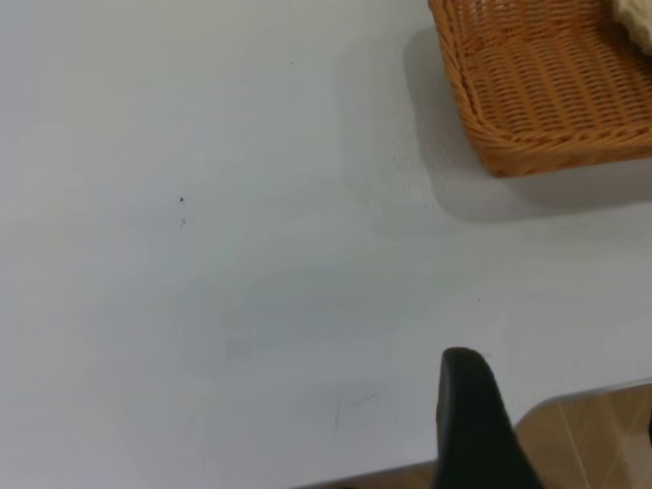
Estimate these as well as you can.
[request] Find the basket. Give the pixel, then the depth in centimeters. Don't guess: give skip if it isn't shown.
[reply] (540, 102), 50.5 centimetres
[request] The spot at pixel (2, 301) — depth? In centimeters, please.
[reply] Roughly 47.0 centimetres.
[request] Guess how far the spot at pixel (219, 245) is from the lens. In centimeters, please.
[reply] Roughly 48.0 centimetres.
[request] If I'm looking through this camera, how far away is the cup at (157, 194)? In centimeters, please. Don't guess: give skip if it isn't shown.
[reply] skip
